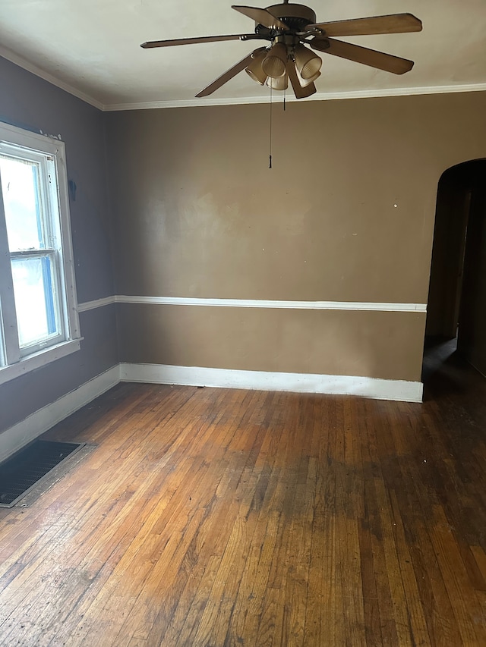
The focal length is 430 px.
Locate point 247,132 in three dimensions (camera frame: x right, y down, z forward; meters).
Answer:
(0.04, -1.70, 3.83)

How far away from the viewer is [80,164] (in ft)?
12.1

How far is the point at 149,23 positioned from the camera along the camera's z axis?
2416 millimetres

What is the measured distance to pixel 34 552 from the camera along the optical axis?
207 cm

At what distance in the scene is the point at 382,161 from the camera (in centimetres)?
367

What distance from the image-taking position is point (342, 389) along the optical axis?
4062mm

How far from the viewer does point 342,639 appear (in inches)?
64.3

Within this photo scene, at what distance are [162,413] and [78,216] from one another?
1838 millimetres

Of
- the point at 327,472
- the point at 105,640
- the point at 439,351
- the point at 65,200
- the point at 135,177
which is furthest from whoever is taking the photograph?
the point at 439,351

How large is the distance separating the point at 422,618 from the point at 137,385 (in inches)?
127

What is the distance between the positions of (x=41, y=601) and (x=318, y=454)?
1.83 m

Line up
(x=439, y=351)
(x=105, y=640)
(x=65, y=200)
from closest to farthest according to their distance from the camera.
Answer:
(x=105, y=640) < (x=65, y=200) < (x=439, y=351)

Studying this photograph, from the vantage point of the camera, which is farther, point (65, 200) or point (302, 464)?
point (65, 200)

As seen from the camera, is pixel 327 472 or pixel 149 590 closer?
pixel 149 590

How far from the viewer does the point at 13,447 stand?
9.77 feet

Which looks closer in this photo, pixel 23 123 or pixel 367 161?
pixel 23 123

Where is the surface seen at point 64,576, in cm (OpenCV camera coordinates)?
(-80, 113, 193)

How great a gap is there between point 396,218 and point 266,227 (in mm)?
1134

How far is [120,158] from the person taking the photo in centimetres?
409

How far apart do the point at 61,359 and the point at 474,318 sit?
4323 mm

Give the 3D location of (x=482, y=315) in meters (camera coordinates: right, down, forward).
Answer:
(2.57, -0.08, 4.62)

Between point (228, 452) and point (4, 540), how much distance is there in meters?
1.40

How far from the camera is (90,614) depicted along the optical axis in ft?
5.69
